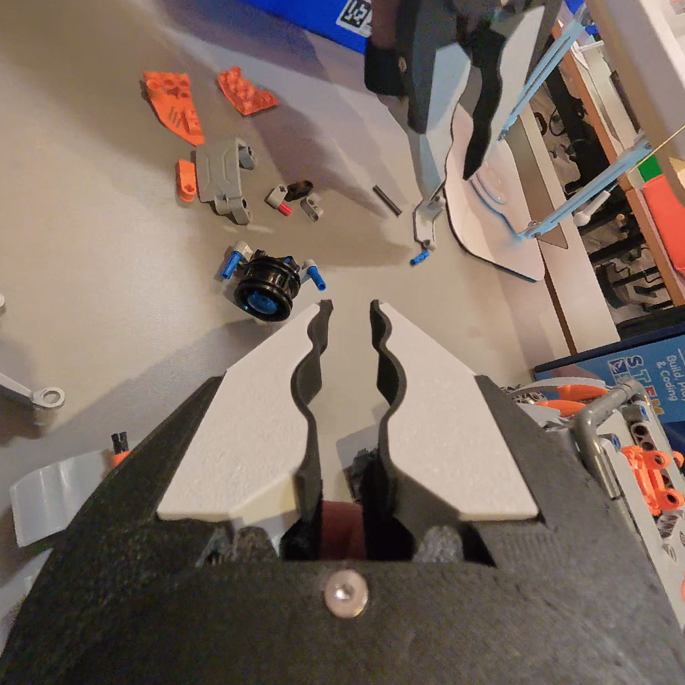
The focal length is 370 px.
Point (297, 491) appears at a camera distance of 71 millimetres.
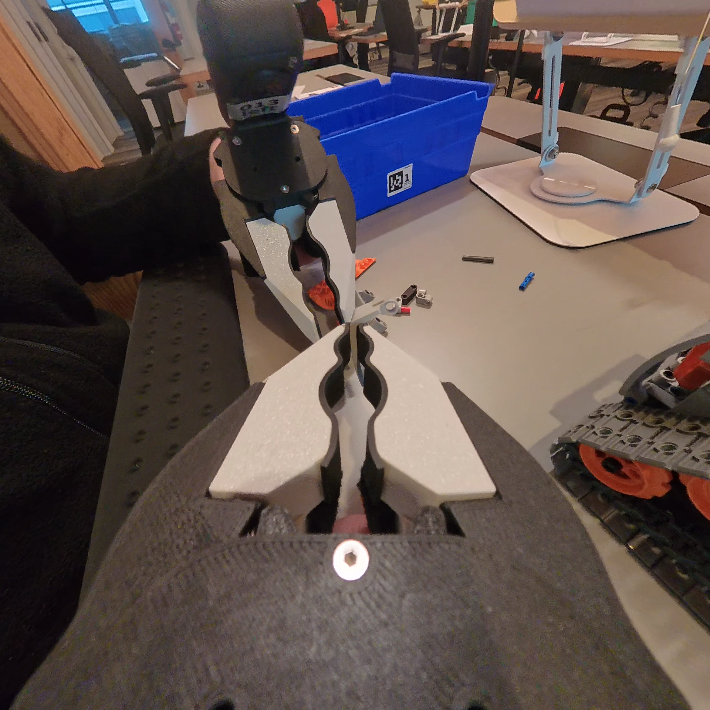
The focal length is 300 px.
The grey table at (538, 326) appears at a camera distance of 250 millimetres.
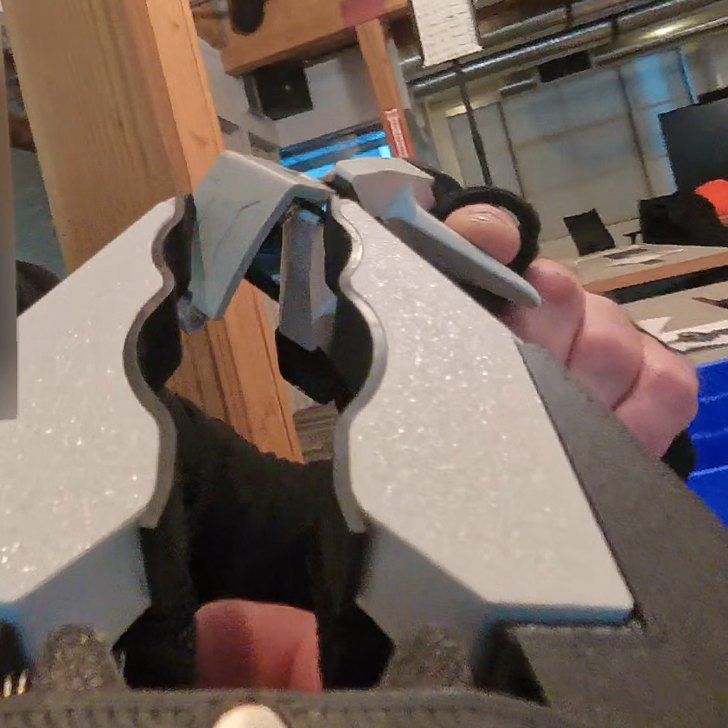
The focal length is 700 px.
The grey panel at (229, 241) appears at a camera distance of 137 millimetres.
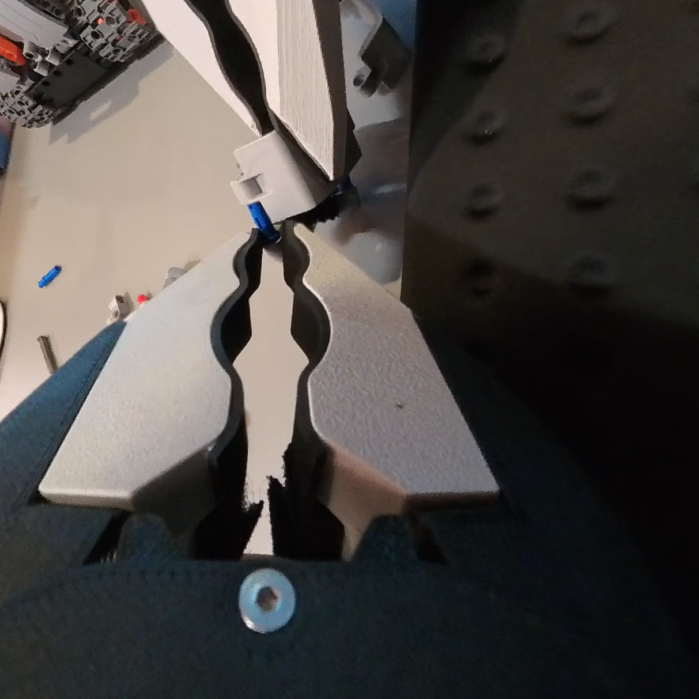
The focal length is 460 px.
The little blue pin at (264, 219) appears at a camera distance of 132 millimetres.
